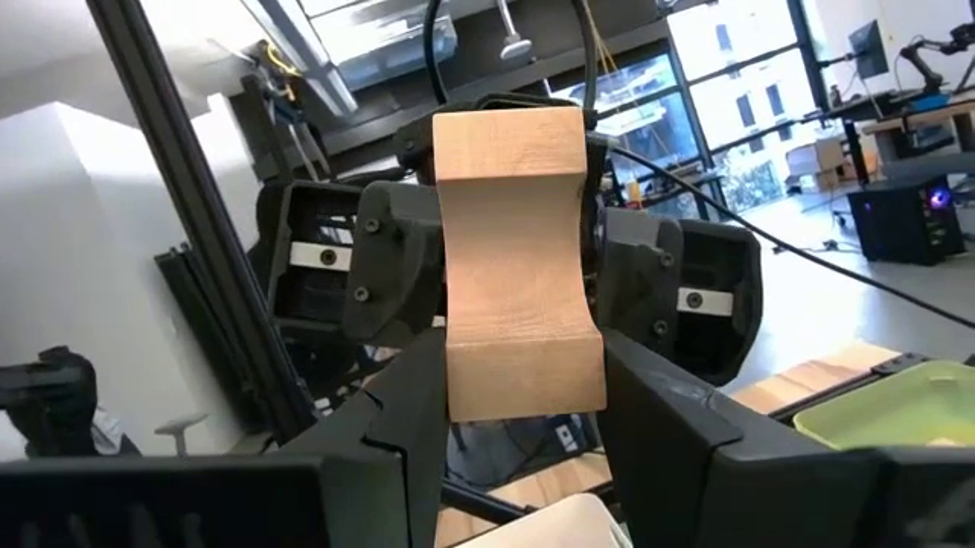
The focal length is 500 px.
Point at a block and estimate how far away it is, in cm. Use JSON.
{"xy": [515, 261], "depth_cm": 10.5}
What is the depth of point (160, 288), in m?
3.679
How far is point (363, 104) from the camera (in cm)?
459.7
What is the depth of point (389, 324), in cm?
17.2
